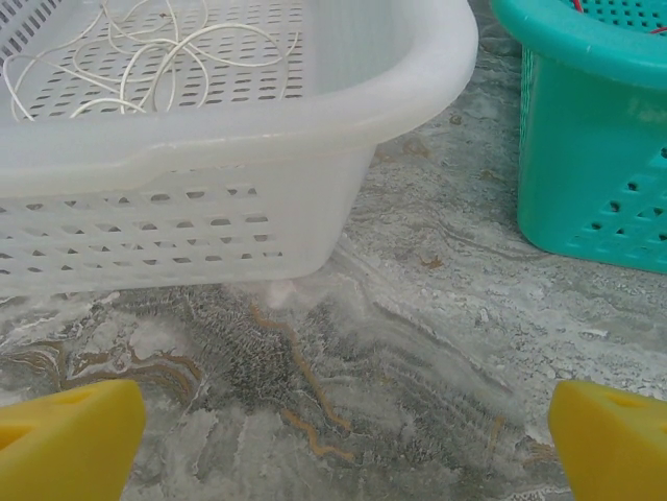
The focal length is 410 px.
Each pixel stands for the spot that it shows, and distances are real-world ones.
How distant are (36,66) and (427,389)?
0.317 m

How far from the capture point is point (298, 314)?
164 millimetres

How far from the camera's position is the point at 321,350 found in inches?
6.11

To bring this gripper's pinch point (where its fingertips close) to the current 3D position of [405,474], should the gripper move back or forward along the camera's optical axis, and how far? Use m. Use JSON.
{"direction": "forward", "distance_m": 0.036}

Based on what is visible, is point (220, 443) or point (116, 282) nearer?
point (220, 443)

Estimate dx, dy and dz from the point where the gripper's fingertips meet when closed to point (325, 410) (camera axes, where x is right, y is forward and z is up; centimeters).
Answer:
(-0.6, 4.9, -2.0)

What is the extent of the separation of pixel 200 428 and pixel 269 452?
26 mm

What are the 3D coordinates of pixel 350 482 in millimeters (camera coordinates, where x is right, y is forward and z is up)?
(4, 129, -73)

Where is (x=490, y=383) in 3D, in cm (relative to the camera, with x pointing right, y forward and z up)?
(5.4, 14.5, -4.7)

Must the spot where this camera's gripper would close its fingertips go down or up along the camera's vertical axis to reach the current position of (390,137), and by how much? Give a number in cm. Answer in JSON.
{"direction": "up", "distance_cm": 5.5}

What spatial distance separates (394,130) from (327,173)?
27 mm

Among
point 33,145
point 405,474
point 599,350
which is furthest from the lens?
point 599,350

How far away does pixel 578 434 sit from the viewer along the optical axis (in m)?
0.083

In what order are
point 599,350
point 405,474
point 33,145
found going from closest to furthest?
point 33,145 → point 405,474 → point 599,350

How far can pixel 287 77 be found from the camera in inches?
10.00

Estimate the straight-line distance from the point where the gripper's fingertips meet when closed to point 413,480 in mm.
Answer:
56

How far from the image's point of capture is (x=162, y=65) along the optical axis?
0.899 feet

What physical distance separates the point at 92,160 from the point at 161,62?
9.92 inches

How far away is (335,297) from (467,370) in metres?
0.057

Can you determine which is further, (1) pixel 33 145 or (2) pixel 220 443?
(2) pixel 220 443

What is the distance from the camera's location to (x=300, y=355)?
6.07 inches

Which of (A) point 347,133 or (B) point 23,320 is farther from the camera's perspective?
(B) point 23,320

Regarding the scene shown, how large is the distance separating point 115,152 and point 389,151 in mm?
168

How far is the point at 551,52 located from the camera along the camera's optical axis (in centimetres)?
8.4

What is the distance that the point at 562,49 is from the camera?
0.269 ft

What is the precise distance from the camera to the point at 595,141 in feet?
0.360

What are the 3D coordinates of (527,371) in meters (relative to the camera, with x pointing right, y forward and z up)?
(0.068, 0.147, -0.043)
